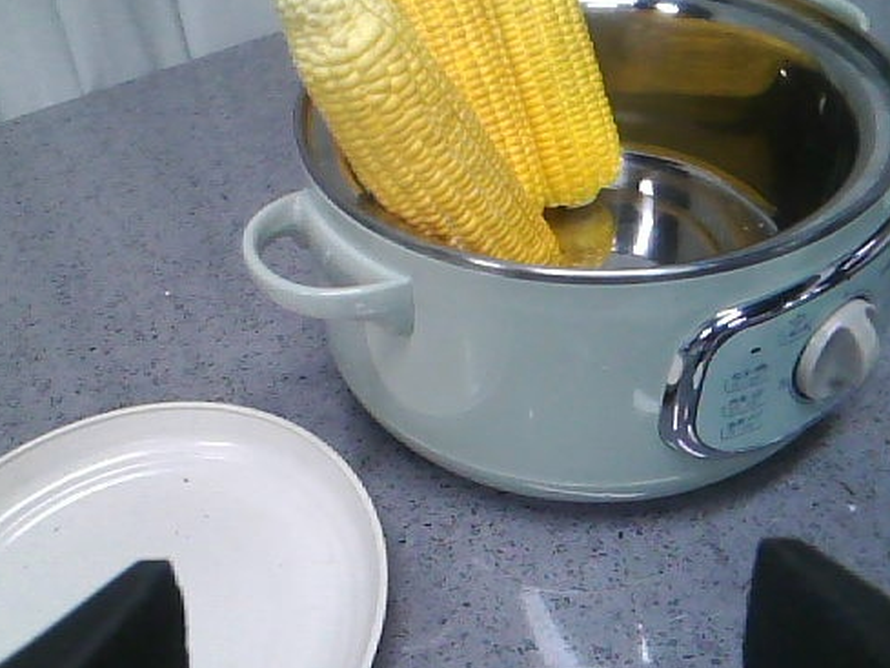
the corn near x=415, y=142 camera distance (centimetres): 30
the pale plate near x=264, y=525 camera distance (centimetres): 38
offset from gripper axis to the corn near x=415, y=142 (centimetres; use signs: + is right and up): [-1, 4]
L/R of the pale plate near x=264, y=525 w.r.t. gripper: left
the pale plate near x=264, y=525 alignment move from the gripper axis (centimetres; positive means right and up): [-8, -12]
